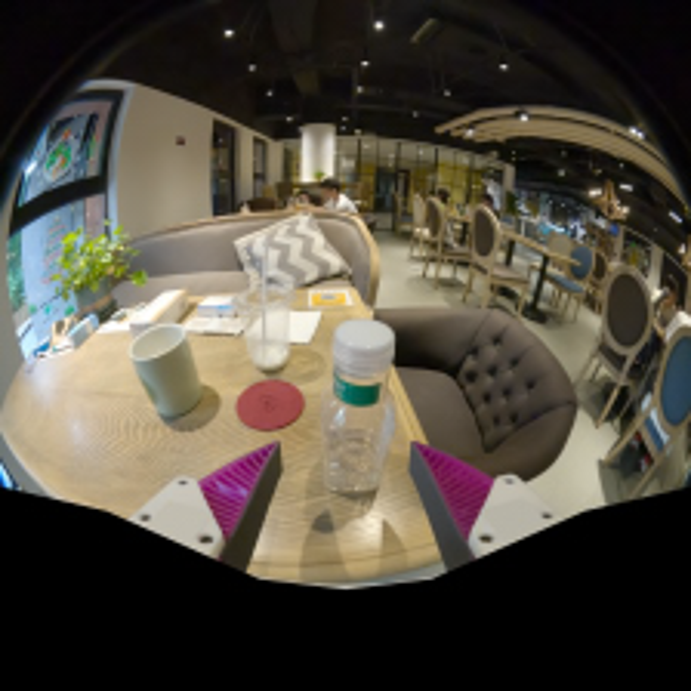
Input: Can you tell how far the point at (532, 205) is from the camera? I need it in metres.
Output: 4.654
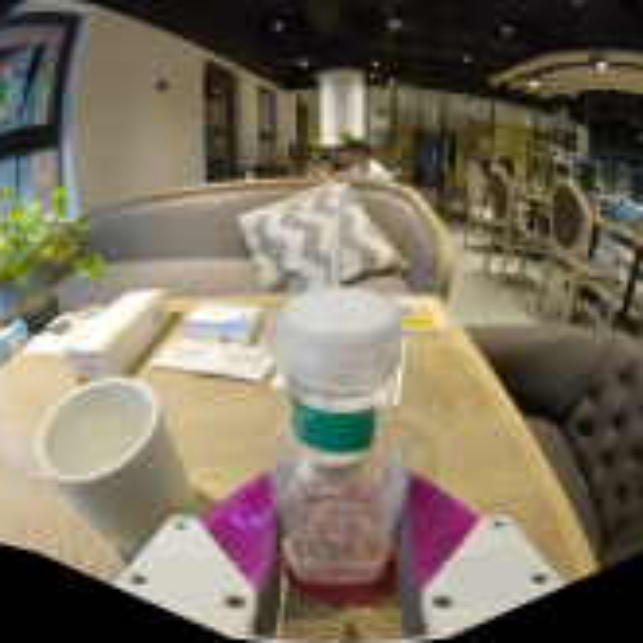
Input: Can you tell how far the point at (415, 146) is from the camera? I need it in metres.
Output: 5.371
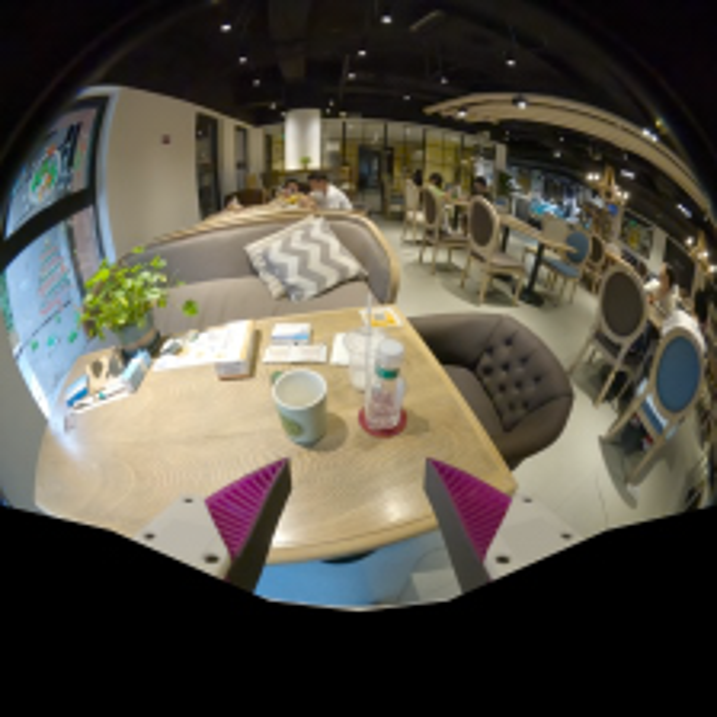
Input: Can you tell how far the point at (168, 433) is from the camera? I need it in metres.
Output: 0.441
